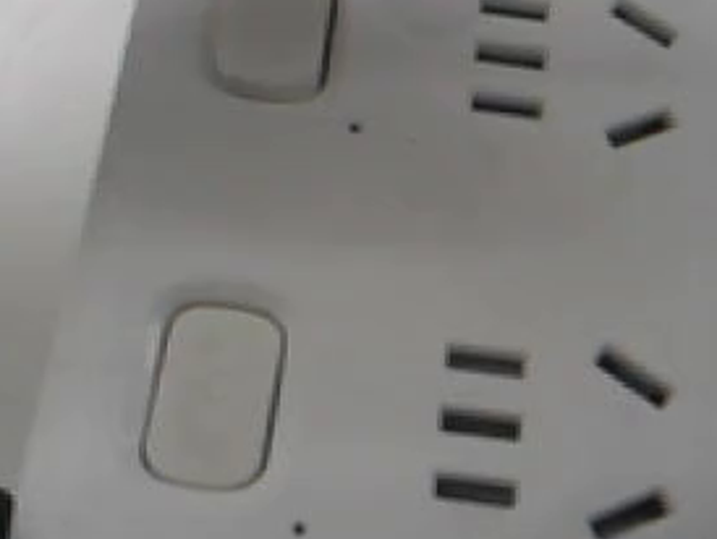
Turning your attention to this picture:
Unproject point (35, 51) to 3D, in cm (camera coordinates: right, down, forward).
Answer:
(-4.2, -2.8, 16.8)

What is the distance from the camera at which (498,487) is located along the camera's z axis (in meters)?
0.115

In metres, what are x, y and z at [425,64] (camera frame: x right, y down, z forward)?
(0.007, -0.022, 0.136)

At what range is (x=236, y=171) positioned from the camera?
128mm

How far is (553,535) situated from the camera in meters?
0.113

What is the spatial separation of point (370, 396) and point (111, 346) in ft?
0.079

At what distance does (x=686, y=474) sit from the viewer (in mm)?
117

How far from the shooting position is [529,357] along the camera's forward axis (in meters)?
0.121

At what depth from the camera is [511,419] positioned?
0.118 m

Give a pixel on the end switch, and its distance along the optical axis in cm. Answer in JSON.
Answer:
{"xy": [213, 396], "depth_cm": 11.7}

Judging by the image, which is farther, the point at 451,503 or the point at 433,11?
the point at 433,11

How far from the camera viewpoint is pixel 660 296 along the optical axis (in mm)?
125

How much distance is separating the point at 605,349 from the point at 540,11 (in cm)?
4.1

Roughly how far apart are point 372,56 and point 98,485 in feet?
0.174

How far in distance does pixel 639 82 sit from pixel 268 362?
0.052m

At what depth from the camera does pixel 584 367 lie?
121 mm

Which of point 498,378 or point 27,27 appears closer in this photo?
point 498,378
